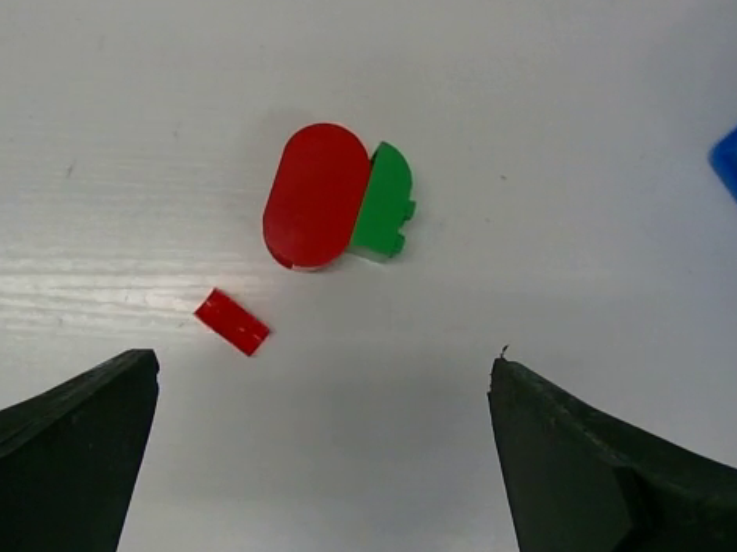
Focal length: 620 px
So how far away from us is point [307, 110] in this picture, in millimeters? around 296 millimeters
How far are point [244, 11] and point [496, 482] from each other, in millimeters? around 257 millimeters
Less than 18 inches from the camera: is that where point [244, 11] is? yep
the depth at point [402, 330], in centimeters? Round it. around 30 centimeters
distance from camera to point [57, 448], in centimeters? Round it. around 10 centimeters
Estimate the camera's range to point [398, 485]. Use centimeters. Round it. around 29 centimeters
